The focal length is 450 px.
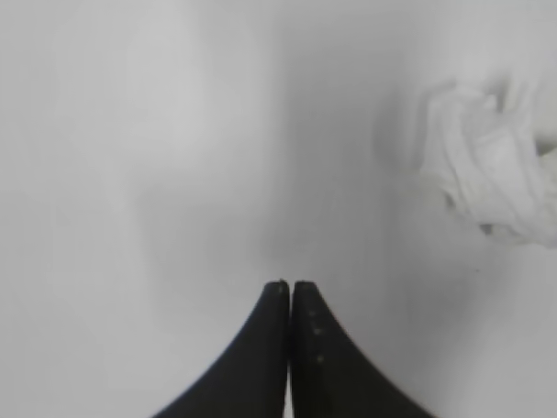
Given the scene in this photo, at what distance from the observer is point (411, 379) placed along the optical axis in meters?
0.208

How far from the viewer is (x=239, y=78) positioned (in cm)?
15.8

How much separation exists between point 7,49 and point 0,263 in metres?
0.084

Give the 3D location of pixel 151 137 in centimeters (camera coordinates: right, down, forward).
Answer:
(-4.6, -2.6, 16.5)

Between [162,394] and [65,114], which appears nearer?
[65,114]

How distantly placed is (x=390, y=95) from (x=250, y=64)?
5.1 cm

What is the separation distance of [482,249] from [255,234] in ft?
0.303

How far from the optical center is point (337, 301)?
0.193m

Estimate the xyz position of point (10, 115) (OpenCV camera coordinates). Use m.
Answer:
(-0.095, -0.033, 0.161)

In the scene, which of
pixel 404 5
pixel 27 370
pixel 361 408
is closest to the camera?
pixel 361 408

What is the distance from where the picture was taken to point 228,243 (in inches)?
7.15

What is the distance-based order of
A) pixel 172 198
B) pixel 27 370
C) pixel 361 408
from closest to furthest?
pixel 361 408, pixel 172 198, pixel 27 370

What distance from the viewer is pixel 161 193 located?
0.568 feet

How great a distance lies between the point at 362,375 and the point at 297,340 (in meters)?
0.023

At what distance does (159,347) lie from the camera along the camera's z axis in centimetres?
19.9

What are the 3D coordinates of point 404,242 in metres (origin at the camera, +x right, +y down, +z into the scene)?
(0.051, 0.014, 0.183)

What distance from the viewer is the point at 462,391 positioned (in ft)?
0.693

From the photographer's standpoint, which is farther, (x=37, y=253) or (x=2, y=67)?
(x=37, y=253)

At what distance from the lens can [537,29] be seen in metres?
0.154

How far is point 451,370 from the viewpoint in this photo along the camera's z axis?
0.207m

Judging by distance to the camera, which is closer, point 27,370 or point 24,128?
point 24,128

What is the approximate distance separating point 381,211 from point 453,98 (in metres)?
0.051

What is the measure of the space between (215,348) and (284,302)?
107 mm
